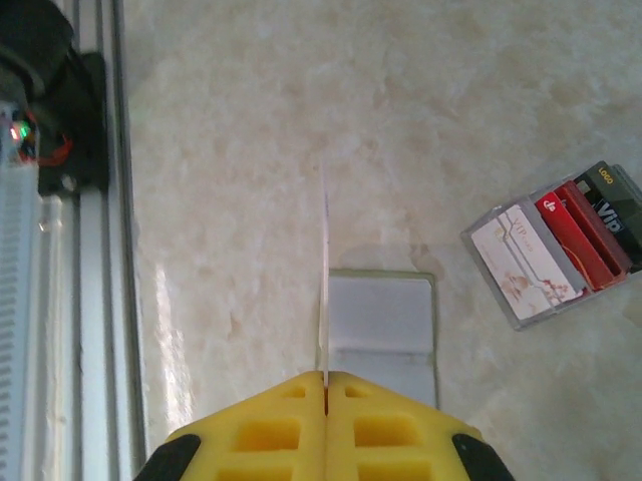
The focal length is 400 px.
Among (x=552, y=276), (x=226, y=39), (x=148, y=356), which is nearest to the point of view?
(x=552, y=276)

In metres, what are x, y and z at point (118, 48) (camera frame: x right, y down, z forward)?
(-0.256, -0.249, 0.495)

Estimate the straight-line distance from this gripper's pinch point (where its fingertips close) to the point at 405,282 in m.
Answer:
0.281

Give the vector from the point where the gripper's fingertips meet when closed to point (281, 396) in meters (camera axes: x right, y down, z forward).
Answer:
(-0.008, -0.005, -0.016)

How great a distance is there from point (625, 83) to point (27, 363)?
27.57 inches

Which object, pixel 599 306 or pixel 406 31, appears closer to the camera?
pixel 599 306

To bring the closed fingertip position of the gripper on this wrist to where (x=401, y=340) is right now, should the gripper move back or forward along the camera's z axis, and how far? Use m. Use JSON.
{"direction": "forward", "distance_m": 0.251}

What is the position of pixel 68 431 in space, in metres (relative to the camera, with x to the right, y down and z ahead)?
(-0.215, 0.159, 0.333)

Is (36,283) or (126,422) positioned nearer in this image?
(126,422)

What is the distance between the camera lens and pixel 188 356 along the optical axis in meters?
0.354

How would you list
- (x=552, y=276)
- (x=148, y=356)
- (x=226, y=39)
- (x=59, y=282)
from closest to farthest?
(x=552, y=276) → (x=148, y=356) → (x=59, y=282) → (x=226, y=39)

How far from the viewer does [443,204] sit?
406 millimetres

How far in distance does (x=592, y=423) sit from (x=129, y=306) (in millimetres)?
422

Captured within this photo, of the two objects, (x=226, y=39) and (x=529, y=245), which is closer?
(x=529, y=245)

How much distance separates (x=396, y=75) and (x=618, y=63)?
269 millimetres

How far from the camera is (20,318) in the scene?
369 millimetres

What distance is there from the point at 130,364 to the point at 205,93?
31.0 cm

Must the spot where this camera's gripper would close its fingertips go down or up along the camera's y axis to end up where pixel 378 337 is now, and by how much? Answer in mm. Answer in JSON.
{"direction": "down", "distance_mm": 46}

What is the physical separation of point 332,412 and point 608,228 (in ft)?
1.152

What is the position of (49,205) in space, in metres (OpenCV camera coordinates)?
(-0.287, -0.041, 0.413)

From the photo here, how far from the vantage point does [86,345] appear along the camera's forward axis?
35.9 centimetres

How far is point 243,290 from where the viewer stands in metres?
0.376

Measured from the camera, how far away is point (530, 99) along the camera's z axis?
45.4 centimetres

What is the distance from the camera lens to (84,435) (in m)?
0.331

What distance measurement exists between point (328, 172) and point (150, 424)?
0.290 metres

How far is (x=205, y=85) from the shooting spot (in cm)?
47.0

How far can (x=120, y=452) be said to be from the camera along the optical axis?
32.5 centimetres
